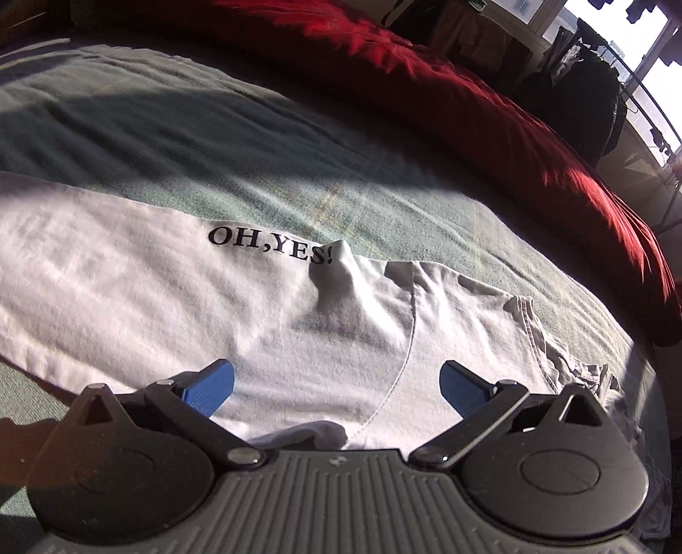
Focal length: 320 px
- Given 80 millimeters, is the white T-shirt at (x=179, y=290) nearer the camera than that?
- no
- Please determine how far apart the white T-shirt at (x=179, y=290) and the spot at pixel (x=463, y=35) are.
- 1620 millimeters
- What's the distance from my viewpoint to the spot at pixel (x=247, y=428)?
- 140 millimeters
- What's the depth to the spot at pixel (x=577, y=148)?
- 986 millimeters
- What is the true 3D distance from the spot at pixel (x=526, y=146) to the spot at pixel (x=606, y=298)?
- 321 millimeters
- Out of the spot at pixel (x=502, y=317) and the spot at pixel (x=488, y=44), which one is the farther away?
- the spot at pixel (x=488, y=44)
